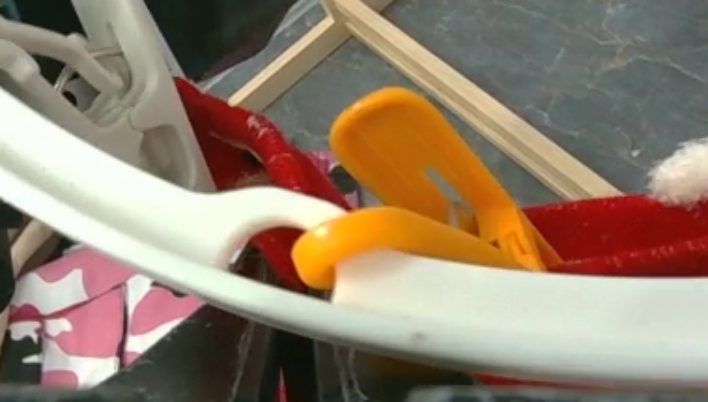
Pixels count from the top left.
nearest pick (the spot at column 535, row 358, the spot at column 374, row 81): spot at column 535, row 358
the spot at column 424, row 53 vs the spot at column 348, row 361 nearer camera: spot at column 348, row 361
the spot at column 232, row 144 distance from lens (millimetres): 133
the spot at column 591, row 187 observed depth (millimetres): 480
3D dist the spot at column 424, row 53 to the spot at column 535, row 358 (millimetres): 500
range to the spot at column 552, row 333 (millimetres): 78
